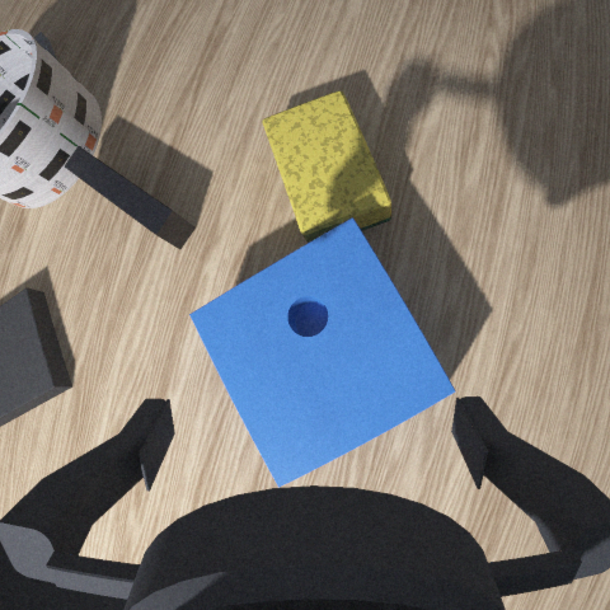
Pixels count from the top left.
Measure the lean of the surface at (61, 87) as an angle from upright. about 1 deg
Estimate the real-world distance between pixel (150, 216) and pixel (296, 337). about 133 mm
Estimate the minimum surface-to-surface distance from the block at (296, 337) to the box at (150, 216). about 65 mm
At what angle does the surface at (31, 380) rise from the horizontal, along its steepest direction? about 0 deg
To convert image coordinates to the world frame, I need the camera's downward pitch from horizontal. about 77 deg
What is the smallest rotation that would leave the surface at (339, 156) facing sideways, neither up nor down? about 90 deg
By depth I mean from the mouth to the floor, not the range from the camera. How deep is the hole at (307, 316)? about 21 mm
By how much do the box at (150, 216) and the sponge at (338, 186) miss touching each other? about 74 mm
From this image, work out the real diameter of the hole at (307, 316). about 23 mm
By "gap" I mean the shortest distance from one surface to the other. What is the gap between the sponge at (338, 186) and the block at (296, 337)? about 8 mm
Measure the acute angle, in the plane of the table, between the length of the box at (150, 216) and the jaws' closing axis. about 36 deg
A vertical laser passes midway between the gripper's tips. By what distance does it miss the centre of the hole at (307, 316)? about 51 mm
